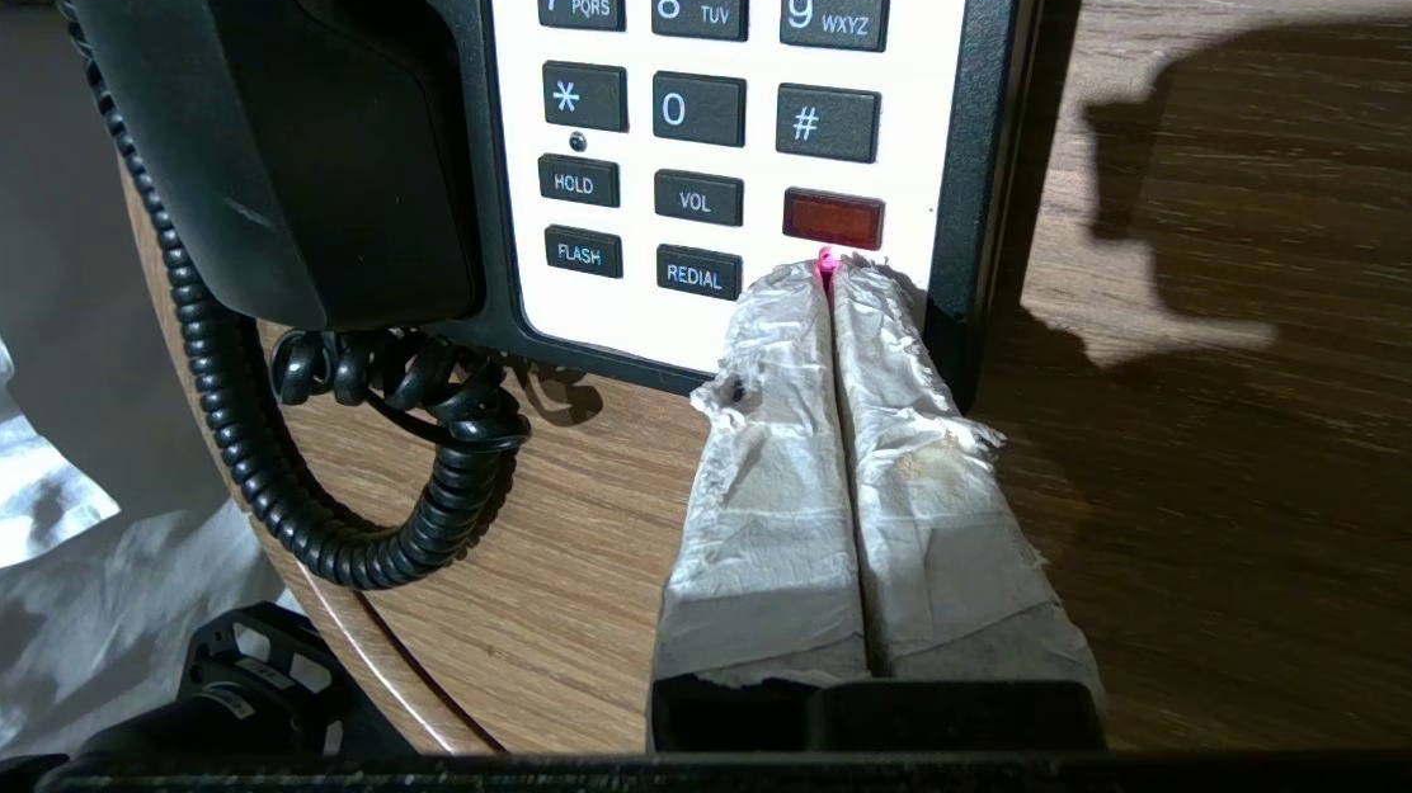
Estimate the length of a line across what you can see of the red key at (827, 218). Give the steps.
Actual span ≈ 1.5 cm
Edge pixels: (784, 212), (883, 226)
Span in the image = √((883 − 784)² + (226 − 212)²) = 100 px
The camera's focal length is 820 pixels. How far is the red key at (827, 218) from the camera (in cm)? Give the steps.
Depth = focal length × actual span ÷ span in the image = 820 × 1.5 ÷ 100 = 12.3 cm
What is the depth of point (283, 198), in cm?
12.7
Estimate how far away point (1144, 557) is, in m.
0.16
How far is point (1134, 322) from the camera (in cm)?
14.7
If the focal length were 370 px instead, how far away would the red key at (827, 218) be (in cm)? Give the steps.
Depth = focal length × actual span ÷ span in the image = 370 × 1.5 ÷ 100 = 5.5 cm
